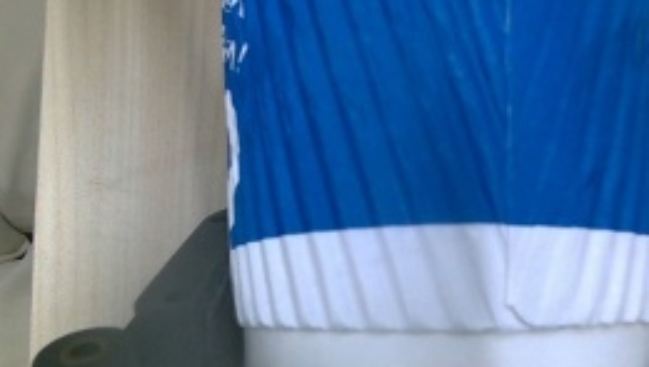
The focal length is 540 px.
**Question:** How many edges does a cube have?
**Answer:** A cube has 12 edges.

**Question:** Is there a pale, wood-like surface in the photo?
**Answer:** Yes, on the left side.

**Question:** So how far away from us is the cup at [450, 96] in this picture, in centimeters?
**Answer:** 5.7

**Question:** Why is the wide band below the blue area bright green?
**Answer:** It isn't green; it's white.

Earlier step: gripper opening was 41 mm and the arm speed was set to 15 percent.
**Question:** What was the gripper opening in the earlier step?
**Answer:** 41 mm

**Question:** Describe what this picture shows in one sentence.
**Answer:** A close-up of a blue and white ribbed sleeve around a white cup-like object, with a dark grey part and a pale wood-like surface to its left.

